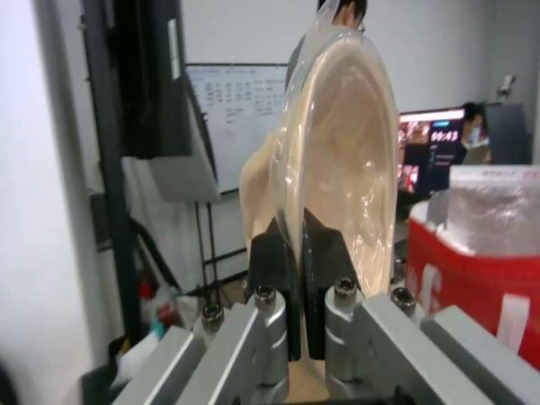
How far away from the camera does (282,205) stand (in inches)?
5.23

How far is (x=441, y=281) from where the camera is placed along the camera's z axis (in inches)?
17.41

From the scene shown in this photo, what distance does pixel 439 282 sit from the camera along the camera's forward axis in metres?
0.446

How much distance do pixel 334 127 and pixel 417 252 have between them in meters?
0.377

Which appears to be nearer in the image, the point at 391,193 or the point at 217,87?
the point at 391,193

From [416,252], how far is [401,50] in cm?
406.1

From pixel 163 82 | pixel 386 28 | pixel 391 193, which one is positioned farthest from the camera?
pixel 386 28

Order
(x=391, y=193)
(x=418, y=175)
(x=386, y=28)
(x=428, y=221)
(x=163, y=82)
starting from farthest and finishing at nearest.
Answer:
(x=386, y=28) > (x=418, y=175) > (x=163, y=82) > (x=428, y=221) > (x=391, y=193)

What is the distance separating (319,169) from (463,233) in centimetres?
36.4

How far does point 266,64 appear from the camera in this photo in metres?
2.744

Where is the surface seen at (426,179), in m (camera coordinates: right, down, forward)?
(0.839, -0.104, 1.456)

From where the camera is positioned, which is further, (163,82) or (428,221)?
(163,82)

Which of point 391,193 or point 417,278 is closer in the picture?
point 391,193

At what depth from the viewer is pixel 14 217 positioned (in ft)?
1.557

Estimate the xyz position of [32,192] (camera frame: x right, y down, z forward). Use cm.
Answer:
(-42.7, -1.7, 48.3)

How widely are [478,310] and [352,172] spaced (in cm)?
33.9

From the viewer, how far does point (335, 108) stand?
185mm

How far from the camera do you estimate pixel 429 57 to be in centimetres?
408.9

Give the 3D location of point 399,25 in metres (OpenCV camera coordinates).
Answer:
(1.801, -1.870, 3.763)

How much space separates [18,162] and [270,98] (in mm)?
2445

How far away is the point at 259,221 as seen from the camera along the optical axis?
0.591ft

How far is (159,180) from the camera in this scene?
6.052 feet

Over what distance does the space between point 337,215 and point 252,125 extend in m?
2.549
